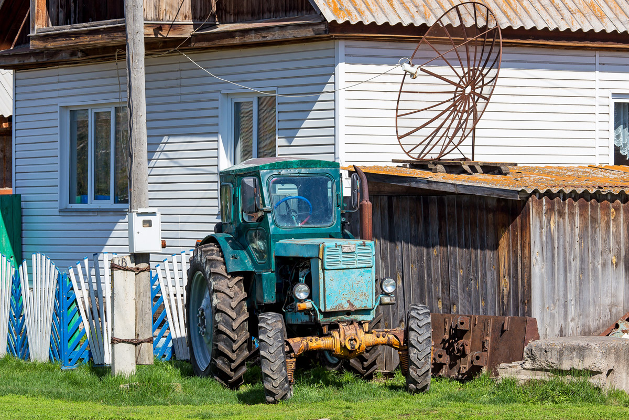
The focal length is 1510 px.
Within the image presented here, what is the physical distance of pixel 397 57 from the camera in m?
22.2

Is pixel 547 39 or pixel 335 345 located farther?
pixel 547 39

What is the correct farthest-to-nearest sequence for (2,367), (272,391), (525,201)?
(2,367) → (525,201) → (272,391)

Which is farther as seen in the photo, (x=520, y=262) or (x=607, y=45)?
(x=607, y=45)

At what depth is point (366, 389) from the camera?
1461cm

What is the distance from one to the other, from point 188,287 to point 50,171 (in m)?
10.8

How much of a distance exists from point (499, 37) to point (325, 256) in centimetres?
645

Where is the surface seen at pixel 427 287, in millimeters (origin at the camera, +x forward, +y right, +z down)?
(17250, 1289, 889)

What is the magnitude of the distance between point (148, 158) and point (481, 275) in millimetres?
10224

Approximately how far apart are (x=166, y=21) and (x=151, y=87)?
2011mm

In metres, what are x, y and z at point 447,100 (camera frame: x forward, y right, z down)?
(22.06, 1.94, -1.60)

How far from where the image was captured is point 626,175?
19.8 m

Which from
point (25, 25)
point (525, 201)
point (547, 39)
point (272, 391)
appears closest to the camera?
point (272, 391)

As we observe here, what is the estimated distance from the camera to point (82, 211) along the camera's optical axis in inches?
1054

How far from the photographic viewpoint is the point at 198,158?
2416cm

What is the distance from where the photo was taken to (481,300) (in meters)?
16.4

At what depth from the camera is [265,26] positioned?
72.9 feet

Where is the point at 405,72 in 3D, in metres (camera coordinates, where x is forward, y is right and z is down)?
(20.17, 1.21, -1.84)

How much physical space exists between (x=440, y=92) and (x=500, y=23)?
378 centimetres

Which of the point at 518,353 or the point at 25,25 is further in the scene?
the point at 25,25

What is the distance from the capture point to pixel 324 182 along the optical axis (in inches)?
615

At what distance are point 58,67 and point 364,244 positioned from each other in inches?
558

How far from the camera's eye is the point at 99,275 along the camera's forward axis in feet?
61.0
